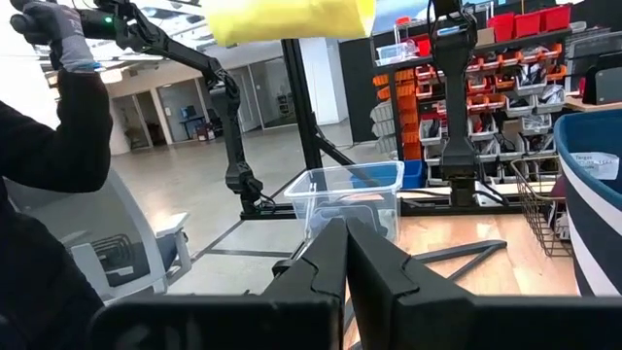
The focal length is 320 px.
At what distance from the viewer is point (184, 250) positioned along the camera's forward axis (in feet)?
5.124

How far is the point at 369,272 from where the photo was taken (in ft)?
0.236

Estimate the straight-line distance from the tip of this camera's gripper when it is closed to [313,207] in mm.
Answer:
577

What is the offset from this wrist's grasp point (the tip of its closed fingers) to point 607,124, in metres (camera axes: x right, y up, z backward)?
(0.354, 0.082, -0.273)

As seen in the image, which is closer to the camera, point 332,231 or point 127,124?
point 332,231

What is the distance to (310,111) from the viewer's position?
80.7cm

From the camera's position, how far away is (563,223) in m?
0.563

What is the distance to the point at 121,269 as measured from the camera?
1361 mm

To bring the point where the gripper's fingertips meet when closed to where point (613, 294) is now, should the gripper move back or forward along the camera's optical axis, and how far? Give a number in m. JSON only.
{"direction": "forward", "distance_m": 0.162}

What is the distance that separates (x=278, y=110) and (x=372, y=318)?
18.492 feet

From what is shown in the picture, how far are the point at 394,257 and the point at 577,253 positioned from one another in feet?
1.338

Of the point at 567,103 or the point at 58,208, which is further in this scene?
the point at 567,103

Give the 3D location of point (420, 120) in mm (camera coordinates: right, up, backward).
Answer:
(885, 463, -2561)

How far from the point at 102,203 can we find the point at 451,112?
1.373 m

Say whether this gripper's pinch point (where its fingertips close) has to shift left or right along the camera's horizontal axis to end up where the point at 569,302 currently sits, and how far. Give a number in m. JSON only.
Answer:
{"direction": "right", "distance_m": 0.017}

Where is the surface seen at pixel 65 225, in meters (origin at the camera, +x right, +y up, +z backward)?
(-1.043, -0.205, -1.306)

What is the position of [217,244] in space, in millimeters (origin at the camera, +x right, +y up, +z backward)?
(-855, -610, -2806)

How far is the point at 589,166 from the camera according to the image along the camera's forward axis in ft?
1.299

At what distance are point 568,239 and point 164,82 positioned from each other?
567.6 centimetres

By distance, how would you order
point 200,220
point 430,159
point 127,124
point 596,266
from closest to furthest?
point 596,266, point 430,159, point 200,220, point 127,124

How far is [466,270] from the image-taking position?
55.8 cm

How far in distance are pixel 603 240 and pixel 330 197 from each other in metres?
0.450

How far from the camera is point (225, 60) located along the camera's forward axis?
5.385 metres

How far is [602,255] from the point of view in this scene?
0.880ft

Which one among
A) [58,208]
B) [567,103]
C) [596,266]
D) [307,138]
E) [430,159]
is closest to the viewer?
[596,266]

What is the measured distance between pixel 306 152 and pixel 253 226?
2374 mm

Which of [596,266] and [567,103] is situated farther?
[567,103]
